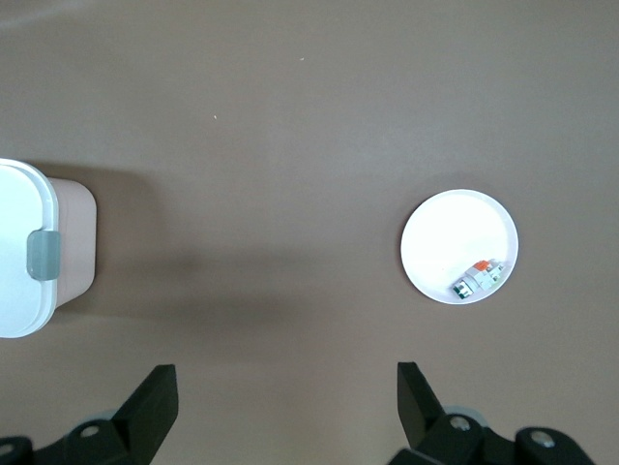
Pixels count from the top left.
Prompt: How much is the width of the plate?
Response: 18.5 centimetres

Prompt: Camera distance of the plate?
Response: 60.4 centimetres

